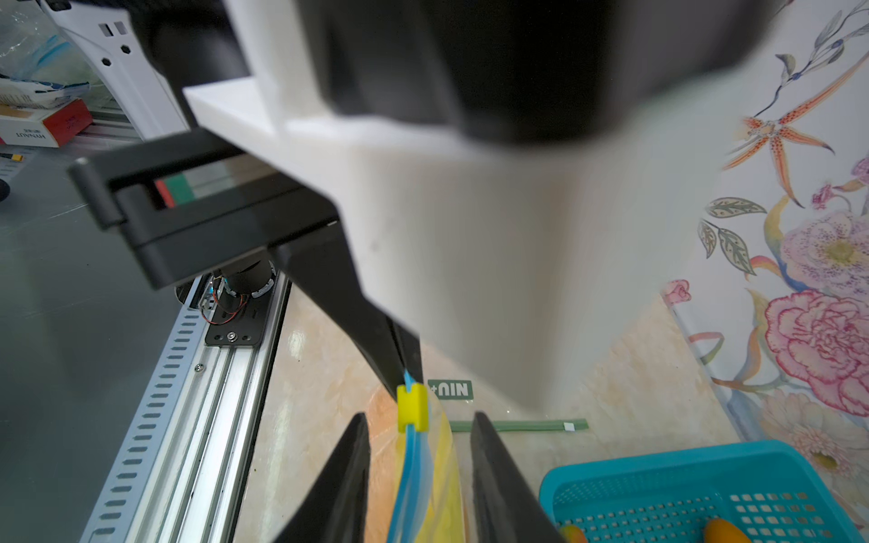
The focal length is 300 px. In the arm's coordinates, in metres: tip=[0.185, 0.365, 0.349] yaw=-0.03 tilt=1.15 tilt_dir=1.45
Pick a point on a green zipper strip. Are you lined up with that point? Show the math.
Green zipper strip: at (547, 428)
Going straight down, the gripper lands at: (369, 498)
Offset right in the picture ≈ 0.242 m
Offset up in the picture ≈ 0.077 m
Picture right, in the arm's axes = (cos(yaw), sin(yaw)) = (cos(-0.03), sin(-0.03)) = (1.000, -0.030)
Picture up, in the arm's axes = (-sin(yaw), cos(yaw)) = (0.030, 1.000)
Move = offset right × picture right + offset up × picture up = 0.242 × (1.000, -0.030) + 0.077 × (0.030, 1.000) = (0.244, 0.070) m
New position = tip + move = (0.185, 0.365) + (0.244, 0.070) = (0.429, 0.435) m
Distance to move = √(0.244² + 0.070²) = 0.254 m
Lined up (within 0.02 m)? 0.254 ≥ 0.02, so no
